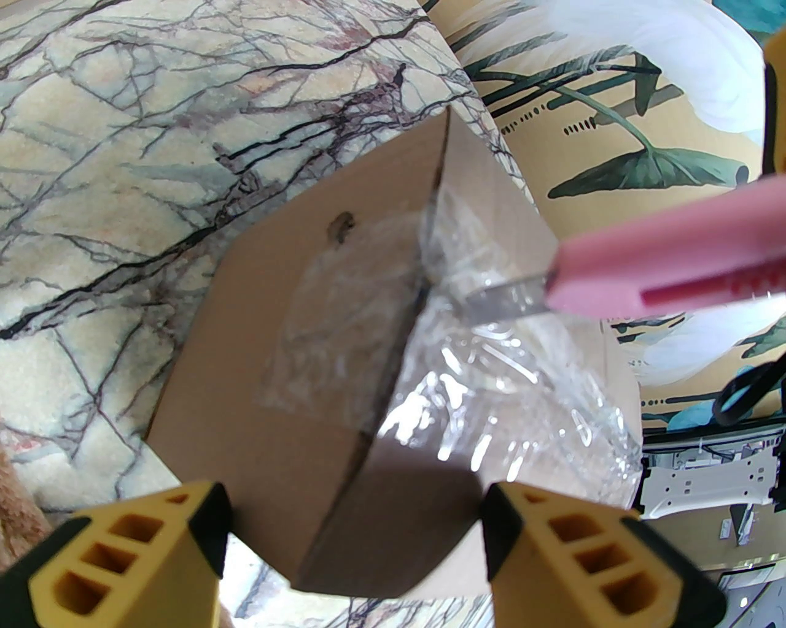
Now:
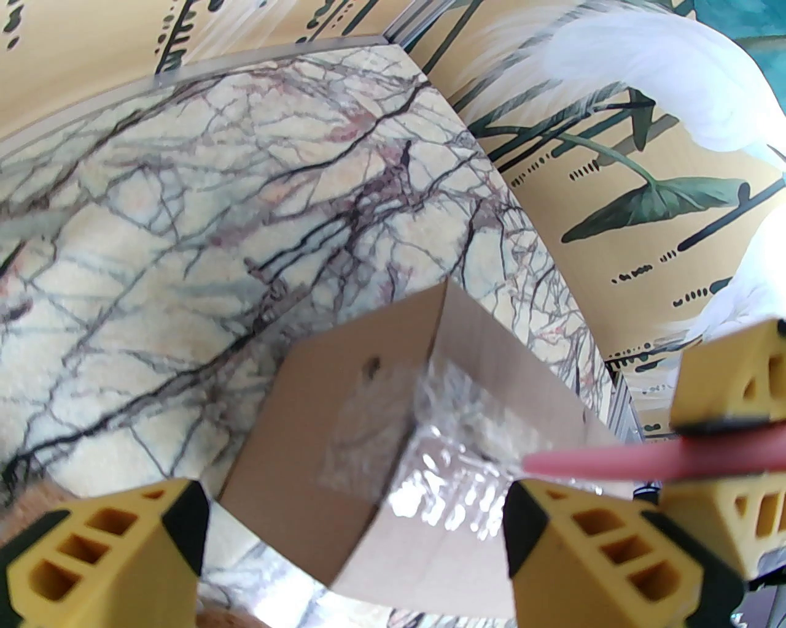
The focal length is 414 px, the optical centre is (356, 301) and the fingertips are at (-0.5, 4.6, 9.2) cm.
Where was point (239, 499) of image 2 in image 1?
[166, 434]
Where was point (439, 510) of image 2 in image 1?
[457, 437]
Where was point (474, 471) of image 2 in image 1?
[503, 378]
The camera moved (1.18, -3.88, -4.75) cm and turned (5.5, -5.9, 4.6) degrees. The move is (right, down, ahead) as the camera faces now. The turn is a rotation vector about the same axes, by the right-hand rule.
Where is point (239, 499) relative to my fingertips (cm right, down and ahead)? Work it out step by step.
In image 1: (166, 434)
Lens distortion: too large to triangulate
Estimated depth ≈ 21.9 cm
Right of the camera ≈ -7.1 cm
Down from the camera ≈ 12.0 cm
Offset = (right, down, depth) - fingertips = (-7.1, 12.0, 21.9) - (-0.5, 4.6, 9.2) = (-6.6, 7.4, 12.7) cm
Is that point where the fingertips would close? no
